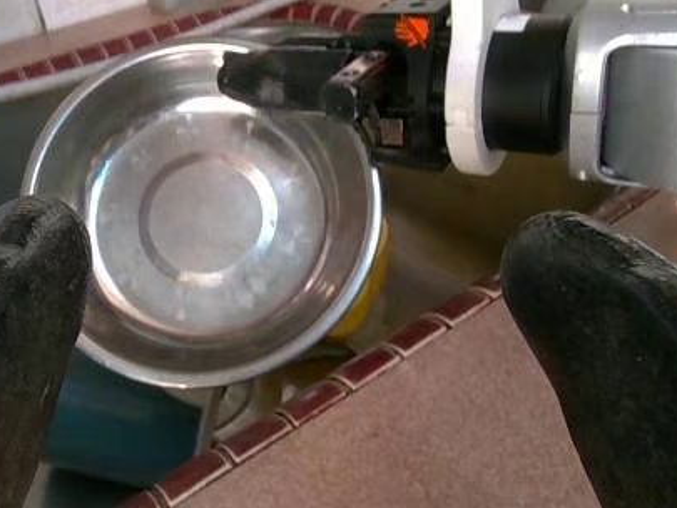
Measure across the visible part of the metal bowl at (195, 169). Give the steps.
True size ≈ 13.9 cm
Endpoints: (153, 52), (268, 369)
Size in the image = √((268 - 153)² + (369 - 52)²) = 337 px
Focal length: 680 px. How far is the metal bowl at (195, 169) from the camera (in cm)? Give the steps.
Distance from the camera = focal length · true size / size in the image = 680 · 13.9 / 337 = 28.0 cm
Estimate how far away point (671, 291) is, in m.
0.072
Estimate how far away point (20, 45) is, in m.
0.485
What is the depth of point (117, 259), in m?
0.287
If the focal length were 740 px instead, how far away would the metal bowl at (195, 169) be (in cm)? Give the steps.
Distance from the camera = focal length · true size / size in the image = 740 · 13.9 / 337 = 30.5 cm
